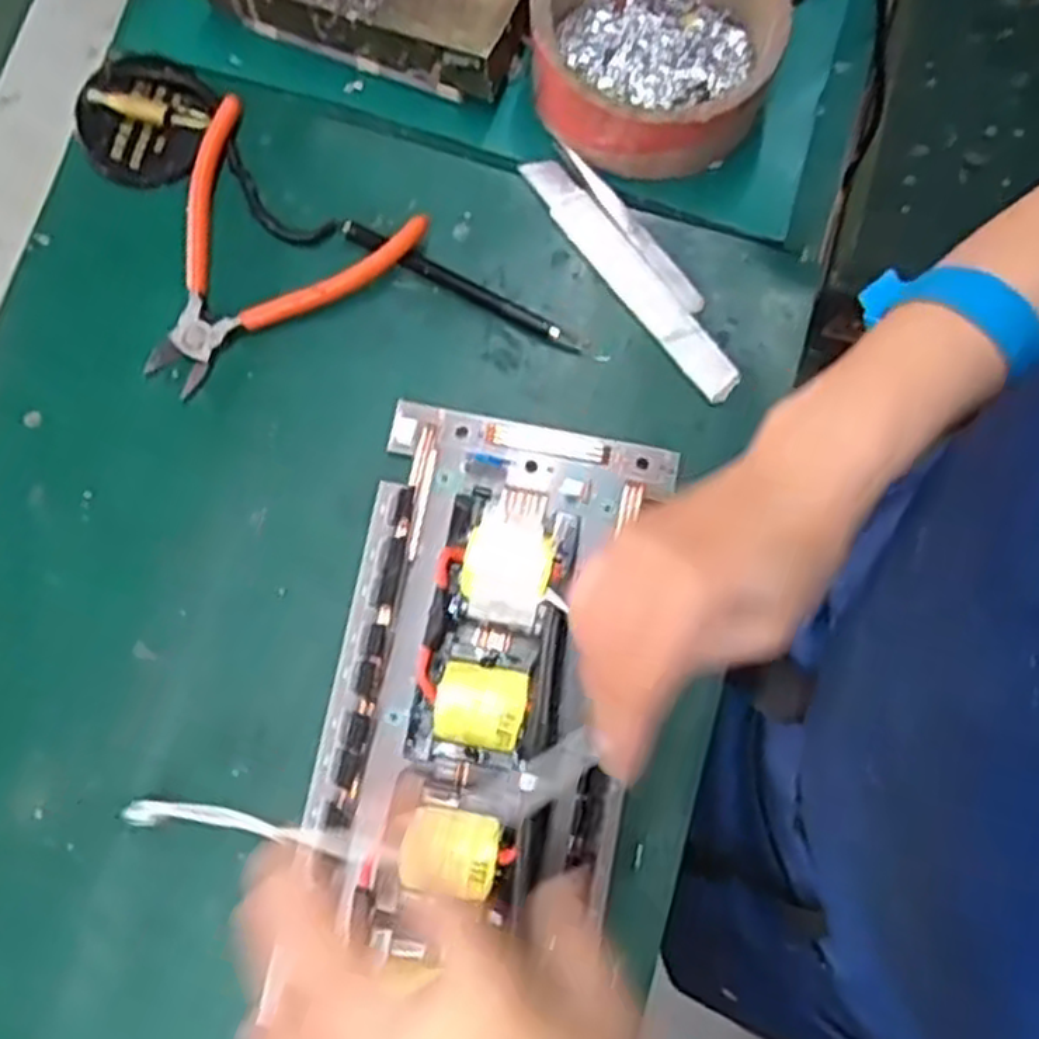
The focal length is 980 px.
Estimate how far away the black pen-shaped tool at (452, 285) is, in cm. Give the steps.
Edges: (343, 224), (580, 347)
True span parallel to the image plane ≈ 13.4 cm
Span in pixels = sqrt((580 - 343)^2 + (347 - 224)^2) = 267 px
Depth = focal length * true span / span in pixels = 980 * 13.4 / 267 = 49.2 cm
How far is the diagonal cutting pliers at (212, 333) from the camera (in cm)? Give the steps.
Edges: (145, 371), (428, 217)
True span parallel to the image plane ≈ 16.0 cm
Span in pixels = sqrt((428 - 145)^2 + (371 - 217)^2) = 322 px
Depth = focal length * true span / span in pixels = 980 * 16.0 / 322 = 48.7 cm
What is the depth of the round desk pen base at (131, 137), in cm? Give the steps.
Edges: (76, 102), (220, 102)
True span parallel to the image plane ≈ 7.4 cm
Span in pixels = 220 - 76 = 144 px
Depth = focal length * true span / span in pixels = 980 * 7.4 / 144 = 50.4 cm
